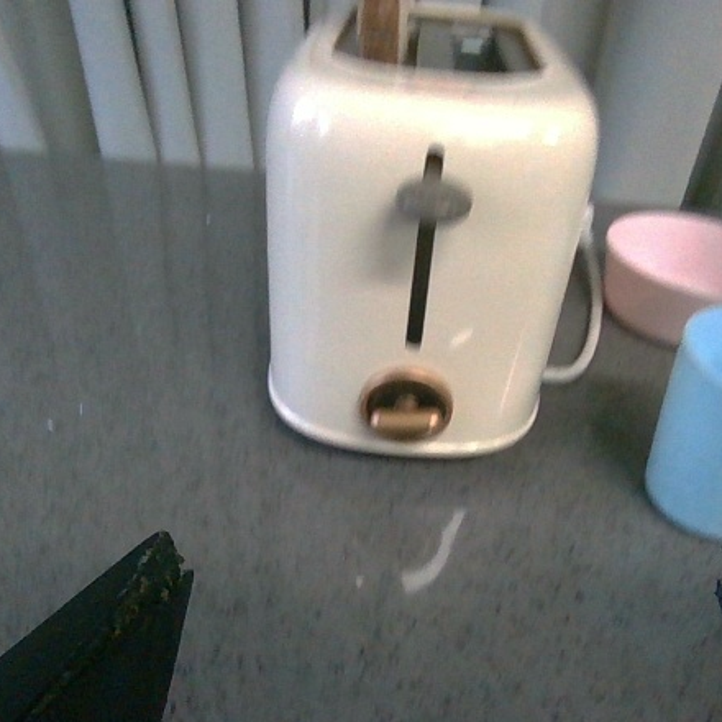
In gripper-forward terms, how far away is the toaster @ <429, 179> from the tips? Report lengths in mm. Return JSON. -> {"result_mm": 144}
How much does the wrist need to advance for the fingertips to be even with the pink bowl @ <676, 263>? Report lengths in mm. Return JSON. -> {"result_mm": 377}
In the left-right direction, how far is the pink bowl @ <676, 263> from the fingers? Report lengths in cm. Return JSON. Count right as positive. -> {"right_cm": 20.2}
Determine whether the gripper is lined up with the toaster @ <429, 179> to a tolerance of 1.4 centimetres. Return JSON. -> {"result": false}
